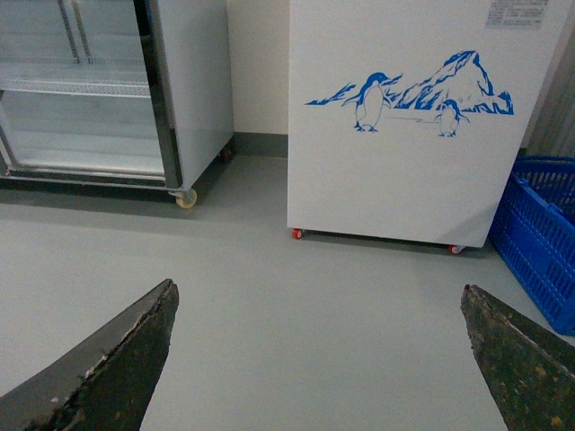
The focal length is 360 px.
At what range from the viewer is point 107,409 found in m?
0.069

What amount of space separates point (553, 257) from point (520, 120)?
28.8 centimetres

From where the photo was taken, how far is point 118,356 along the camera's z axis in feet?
0.232

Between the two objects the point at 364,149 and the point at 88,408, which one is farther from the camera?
the point at 364,149

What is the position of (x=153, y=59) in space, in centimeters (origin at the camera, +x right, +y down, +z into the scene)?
(-30.3, -36.3, 80.3)

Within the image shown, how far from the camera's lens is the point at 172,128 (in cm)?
88.4

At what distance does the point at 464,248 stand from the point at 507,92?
1.391ft

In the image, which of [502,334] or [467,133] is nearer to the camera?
[502,334]

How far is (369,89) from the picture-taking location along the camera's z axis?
742 mm

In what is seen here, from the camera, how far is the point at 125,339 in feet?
0.241

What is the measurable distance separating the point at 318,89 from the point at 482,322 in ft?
2.399

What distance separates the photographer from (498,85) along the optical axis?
2.274ft

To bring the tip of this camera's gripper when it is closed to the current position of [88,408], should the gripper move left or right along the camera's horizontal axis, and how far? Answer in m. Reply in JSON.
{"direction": "left", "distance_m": 0.044}

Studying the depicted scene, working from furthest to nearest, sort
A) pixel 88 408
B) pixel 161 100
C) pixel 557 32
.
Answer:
pixel 161 100, pixel 557 32, pixel 88 408

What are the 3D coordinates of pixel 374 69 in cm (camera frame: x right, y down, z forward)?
(17.5, -30.5, 72.0)

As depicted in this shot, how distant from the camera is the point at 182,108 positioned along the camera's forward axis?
907 millimetres

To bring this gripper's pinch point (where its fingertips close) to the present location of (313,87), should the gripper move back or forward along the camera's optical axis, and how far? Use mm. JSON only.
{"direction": "forward", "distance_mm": 650}

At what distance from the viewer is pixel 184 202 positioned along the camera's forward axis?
1092mm

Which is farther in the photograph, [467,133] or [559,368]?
[467,133]

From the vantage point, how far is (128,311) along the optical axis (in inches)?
3.27

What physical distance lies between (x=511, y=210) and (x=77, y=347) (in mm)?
989

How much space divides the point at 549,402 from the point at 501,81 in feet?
2.557

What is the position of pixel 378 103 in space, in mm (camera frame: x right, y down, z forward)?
(192, -246, 753)

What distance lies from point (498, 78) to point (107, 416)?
0.822 metres

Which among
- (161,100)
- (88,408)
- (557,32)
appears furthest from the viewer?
(161,100)

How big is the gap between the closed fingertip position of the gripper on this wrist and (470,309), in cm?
4.1

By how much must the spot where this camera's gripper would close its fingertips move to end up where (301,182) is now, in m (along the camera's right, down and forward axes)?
(0.025, -0.113, 0.769)
